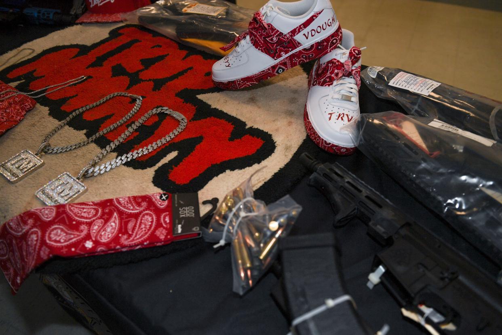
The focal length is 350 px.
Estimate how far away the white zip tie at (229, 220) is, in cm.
68.4
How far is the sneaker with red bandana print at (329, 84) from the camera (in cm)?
93.5
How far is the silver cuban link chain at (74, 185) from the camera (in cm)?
89.0
